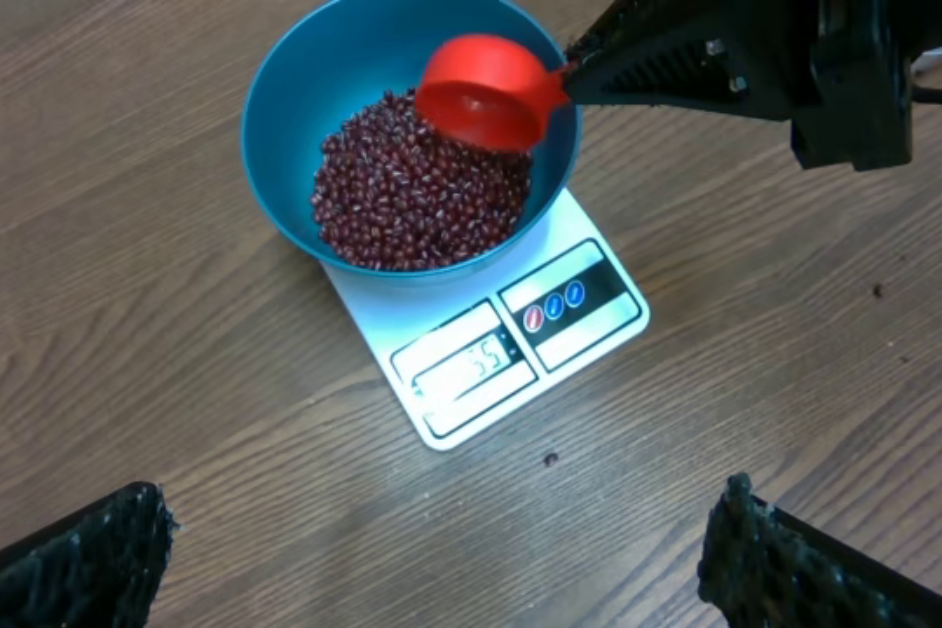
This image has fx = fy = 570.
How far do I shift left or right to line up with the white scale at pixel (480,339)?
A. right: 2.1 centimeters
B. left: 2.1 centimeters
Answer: A
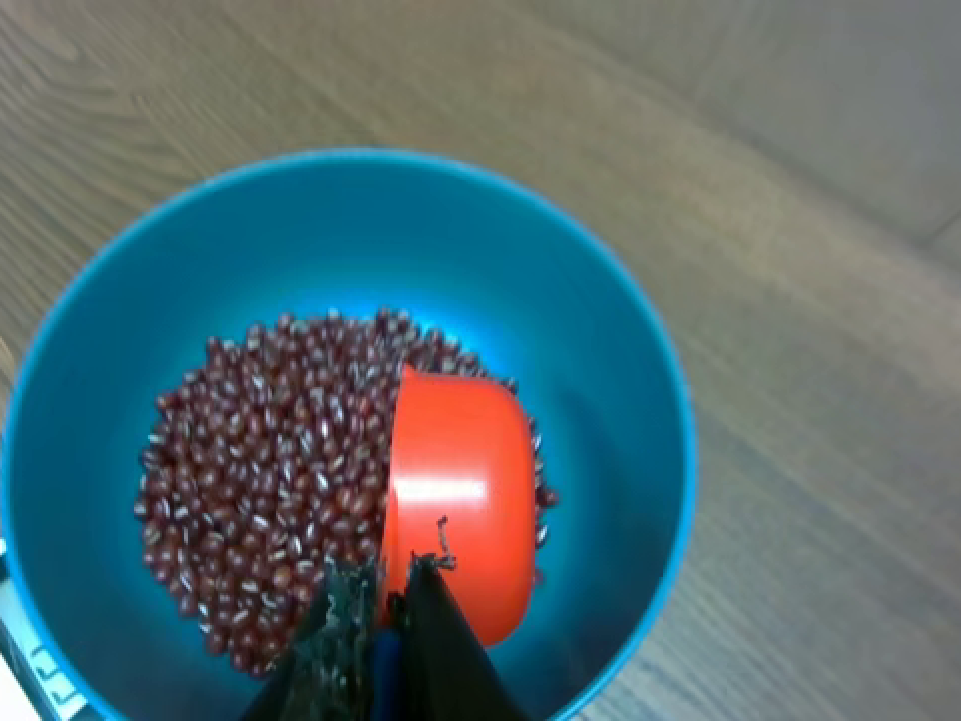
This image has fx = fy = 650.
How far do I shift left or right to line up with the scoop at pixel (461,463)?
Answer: right: 1.1 centimeters
